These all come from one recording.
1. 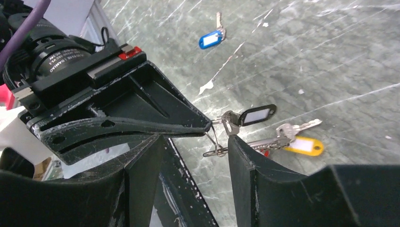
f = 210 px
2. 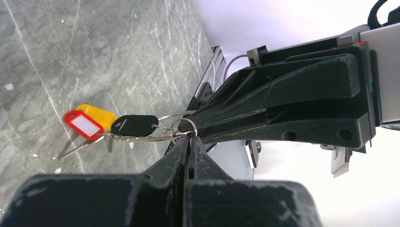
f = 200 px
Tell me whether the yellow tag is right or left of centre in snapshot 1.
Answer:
Right
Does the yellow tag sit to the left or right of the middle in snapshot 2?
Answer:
Left
